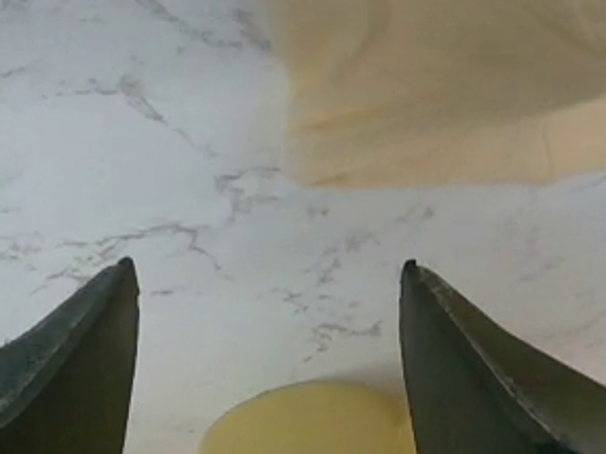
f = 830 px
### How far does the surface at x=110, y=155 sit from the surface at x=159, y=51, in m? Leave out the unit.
0.034

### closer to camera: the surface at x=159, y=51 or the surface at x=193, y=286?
surface at x=159, y=51

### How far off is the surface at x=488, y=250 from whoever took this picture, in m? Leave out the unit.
0.273

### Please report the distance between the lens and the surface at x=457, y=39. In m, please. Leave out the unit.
0.209

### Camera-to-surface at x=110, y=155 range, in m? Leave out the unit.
0.216

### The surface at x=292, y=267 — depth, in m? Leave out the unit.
0.260

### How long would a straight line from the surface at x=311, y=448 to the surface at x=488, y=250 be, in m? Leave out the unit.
0.092

